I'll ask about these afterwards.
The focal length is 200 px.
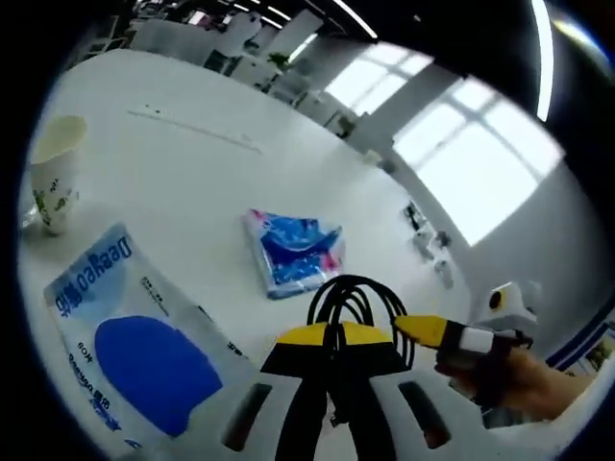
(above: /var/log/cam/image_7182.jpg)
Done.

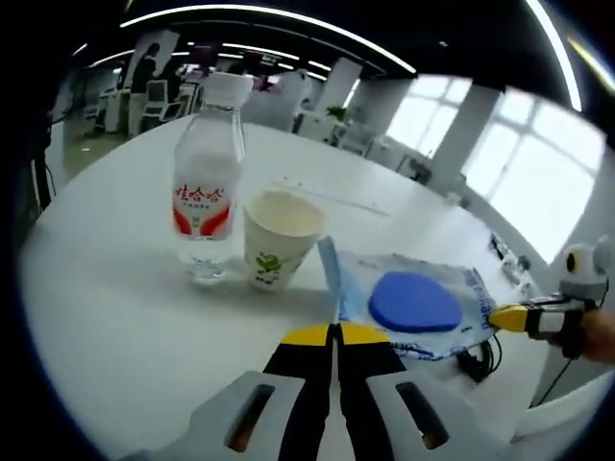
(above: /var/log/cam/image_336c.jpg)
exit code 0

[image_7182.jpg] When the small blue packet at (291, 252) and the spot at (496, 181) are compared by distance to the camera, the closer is the small blue packet at (291, 252).
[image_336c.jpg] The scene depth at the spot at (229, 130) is 10.7 cm.
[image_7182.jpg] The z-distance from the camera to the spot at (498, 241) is 150.7 cm.
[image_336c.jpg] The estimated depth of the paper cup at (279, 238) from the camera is 15.0 cm.
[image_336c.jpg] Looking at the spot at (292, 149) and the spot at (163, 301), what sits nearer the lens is the spot at (163, 301).
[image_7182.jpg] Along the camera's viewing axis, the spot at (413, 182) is 226.2 cm out.
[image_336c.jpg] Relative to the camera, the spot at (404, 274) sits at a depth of 20.5 cm.
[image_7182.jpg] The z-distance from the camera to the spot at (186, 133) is 24.3 cm.
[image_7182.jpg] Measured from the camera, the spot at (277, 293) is 20.0 cm away.
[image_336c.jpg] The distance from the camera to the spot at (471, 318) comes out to 16.7 cm.
